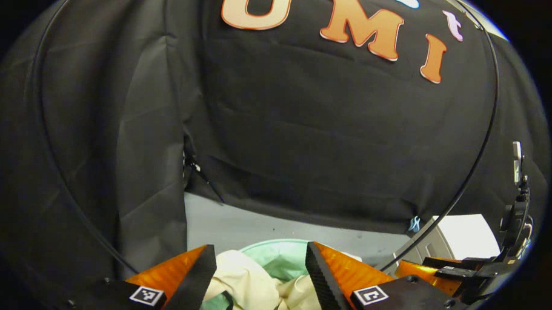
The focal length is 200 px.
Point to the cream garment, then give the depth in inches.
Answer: (260, 296), 14 inches
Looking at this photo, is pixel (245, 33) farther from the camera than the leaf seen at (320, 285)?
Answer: not in this picture
